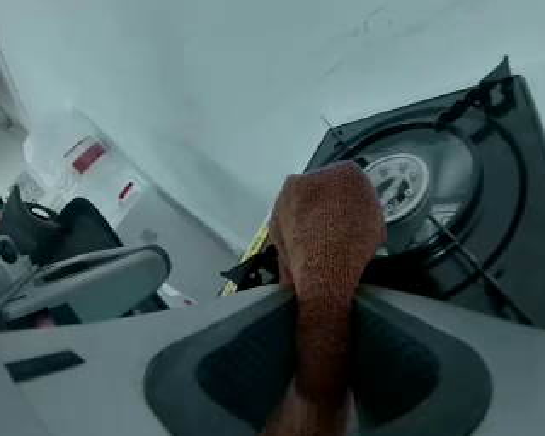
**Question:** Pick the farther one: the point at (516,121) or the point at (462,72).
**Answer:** point at (462,72)

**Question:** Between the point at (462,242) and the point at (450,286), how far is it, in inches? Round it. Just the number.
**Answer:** 1

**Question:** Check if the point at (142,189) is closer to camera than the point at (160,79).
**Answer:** nope

